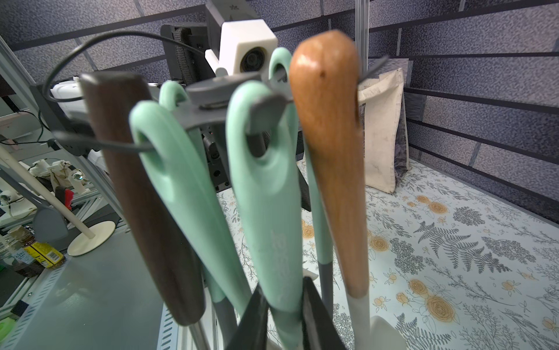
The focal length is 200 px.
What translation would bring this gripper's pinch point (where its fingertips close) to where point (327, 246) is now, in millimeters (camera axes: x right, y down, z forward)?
(25, -14, 14)

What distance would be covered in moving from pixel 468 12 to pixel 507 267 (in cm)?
53.4

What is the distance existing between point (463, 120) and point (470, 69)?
0.397ft

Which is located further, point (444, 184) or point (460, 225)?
point (444, 184)

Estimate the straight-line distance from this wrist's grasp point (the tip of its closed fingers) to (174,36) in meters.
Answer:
0.25

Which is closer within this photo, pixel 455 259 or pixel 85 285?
pixel 455 259

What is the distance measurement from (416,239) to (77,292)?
885 mm

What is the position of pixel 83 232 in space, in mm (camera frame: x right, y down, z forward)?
(-678, 178, 666)

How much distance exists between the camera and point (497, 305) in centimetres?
33.2

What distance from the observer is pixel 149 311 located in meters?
0.45

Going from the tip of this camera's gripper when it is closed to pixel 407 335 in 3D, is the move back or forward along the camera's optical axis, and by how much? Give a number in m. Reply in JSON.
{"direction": "forward", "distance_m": 0.230}

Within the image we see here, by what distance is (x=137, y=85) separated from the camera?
6.4 cm

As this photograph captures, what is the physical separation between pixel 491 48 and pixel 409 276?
51.5 cm

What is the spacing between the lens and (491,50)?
0.45 m

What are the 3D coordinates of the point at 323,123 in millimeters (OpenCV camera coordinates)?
(14, -16, 65)

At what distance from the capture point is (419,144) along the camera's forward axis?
2.272ft

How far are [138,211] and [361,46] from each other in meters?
0.92

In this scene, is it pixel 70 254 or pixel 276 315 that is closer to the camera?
pixel 276 315

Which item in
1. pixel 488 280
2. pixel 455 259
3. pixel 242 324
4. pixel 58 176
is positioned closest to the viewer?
pixel 242 324

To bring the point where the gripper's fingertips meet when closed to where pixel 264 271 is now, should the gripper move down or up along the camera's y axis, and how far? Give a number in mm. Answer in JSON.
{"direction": "up", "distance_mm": 19}

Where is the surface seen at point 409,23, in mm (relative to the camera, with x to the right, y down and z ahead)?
(386, -433, 594)

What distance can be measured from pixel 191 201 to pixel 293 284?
0.154 feet

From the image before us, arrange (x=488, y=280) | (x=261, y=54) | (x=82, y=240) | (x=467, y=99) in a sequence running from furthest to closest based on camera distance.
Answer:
(x=82, y=240) → (x=467, y=99) → (x=488, y=280) → (x=261, y=54)

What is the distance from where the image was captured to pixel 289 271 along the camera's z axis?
0.235 ft

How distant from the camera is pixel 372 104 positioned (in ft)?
1.76

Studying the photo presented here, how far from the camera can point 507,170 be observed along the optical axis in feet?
1.61

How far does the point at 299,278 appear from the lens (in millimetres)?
76
